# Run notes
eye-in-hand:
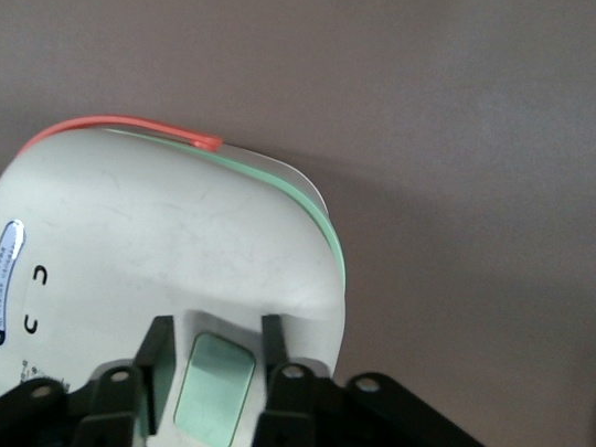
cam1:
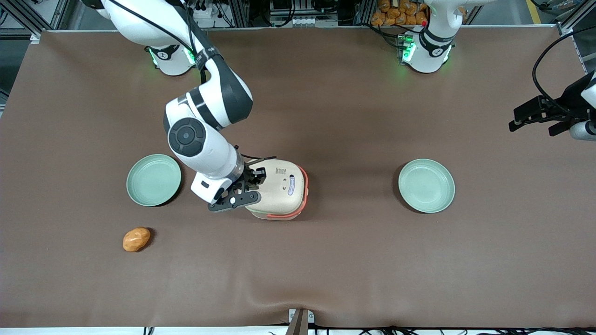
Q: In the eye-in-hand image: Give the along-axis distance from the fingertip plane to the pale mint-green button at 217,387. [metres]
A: 0.028
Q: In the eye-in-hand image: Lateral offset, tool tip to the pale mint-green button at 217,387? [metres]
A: left: 0.004
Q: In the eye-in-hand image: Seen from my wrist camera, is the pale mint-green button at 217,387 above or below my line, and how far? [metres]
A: down: 0.042
